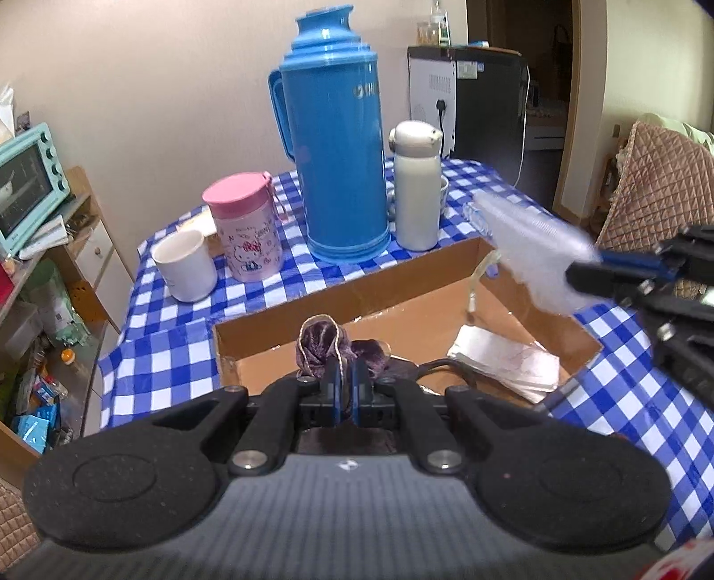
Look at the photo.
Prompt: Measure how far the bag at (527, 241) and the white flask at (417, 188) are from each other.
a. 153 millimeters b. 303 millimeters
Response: b

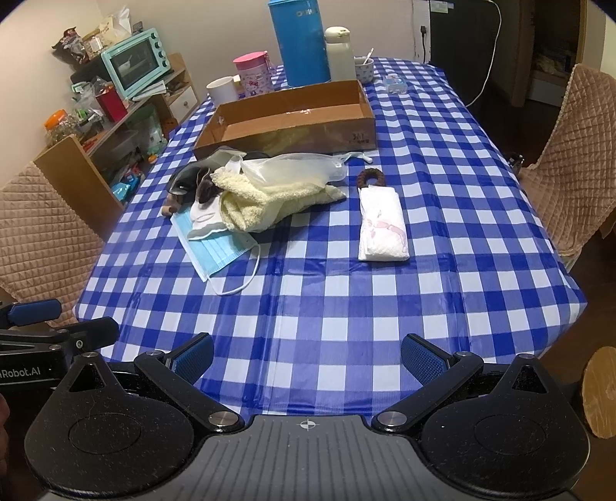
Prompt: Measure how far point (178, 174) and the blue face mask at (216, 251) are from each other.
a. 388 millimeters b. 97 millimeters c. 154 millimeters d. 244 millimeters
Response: c

